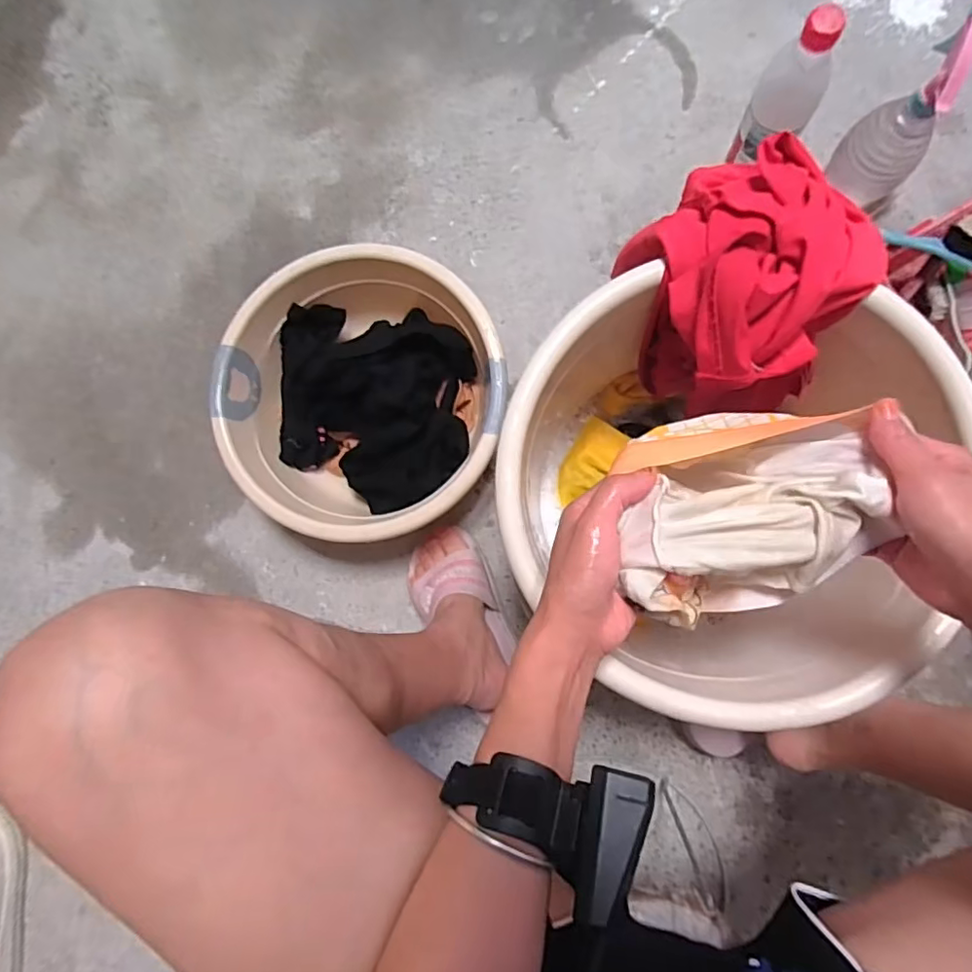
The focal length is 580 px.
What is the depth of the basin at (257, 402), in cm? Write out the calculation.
Endpoints: (362, 242), (362, 544)
True size ≈ 34.6 cm
Size in pixels = 544 − 242 = 302 px
Depth = focal length × true size ÷ size in pixels = 580 × 34.6 ÷ 302 = 66.5 cm
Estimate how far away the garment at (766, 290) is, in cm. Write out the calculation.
Endpoints: (835, 188), (648, 390)
True size ≈ 21.5 cm
Size in pixels = √((835 − 648)² + (390 − 188)²) = 275 px
Depth = focal length × true size ÷ size in pixels = 580 × 21.5 ÷ 275 = 45.3 cm
